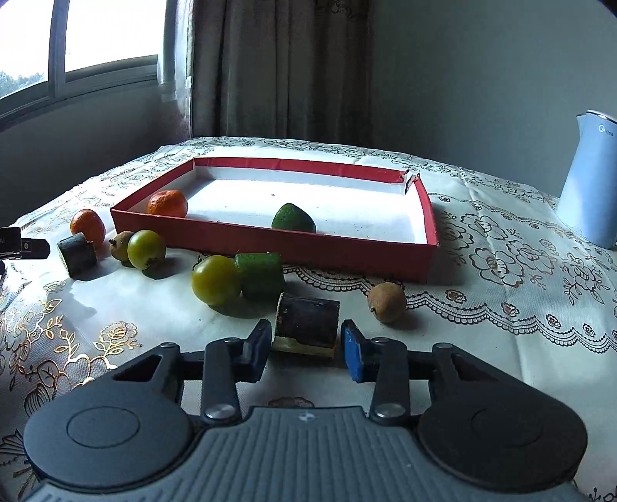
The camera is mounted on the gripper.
Moving the small brown fruit at pixel 386,299 over to the orange at pixel 168,202 requires a horizontal shift in the frame to the left.
The way the tray at pixel 373,218 must go, vertically in the frame, to land at the small brown fruit at pixel 386,299 is down.
Sliding the orange at pixel 168,202 over to the small brown fruit at pixel 386,299 would move it in the image in this vertical direction: down.
